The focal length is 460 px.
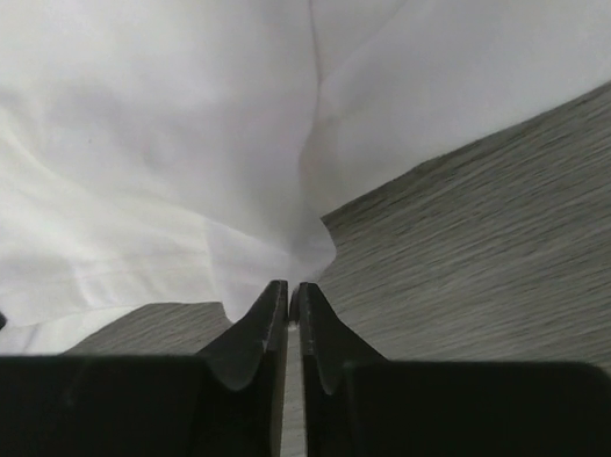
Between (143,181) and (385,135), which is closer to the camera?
(385,135)

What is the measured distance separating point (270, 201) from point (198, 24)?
5.9 cm

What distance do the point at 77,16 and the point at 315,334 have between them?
130 mm

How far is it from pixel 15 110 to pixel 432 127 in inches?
5.90

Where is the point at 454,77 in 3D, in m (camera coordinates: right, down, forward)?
(0.040, -0.041, 0.122)

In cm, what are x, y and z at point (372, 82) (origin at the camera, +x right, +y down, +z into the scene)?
(1.9, -4.2, 13.1)

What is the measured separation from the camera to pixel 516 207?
0.144m

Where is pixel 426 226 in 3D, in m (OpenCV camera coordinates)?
(0.042, -0.001, 0.157)

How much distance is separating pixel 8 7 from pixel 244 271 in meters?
0.121

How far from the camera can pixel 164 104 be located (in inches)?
5.98

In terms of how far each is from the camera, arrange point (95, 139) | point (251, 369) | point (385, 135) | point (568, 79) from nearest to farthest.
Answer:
point (251, 369), point (568, 79), point (385, 135), point (95, 139)

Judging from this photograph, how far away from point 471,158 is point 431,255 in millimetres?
38

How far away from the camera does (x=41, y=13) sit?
15.0cm

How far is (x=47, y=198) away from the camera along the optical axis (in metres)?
0.185

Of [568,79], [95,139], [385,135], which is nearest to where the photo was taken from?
[568,79]

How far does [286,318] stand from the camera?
5.16 inches

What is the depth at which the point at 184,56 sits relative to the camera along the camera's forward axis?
14.2cm

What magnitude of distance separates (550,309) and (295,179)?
9.9 centimetres

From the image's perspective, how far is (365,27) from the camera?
0.124 m

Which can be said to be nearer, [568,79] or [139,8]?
[568,79]

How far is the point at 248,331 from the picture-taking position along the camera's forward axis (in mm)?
98

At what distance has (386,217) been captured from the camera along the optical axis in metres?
0.160

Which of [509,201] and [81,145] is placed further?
[81,145]
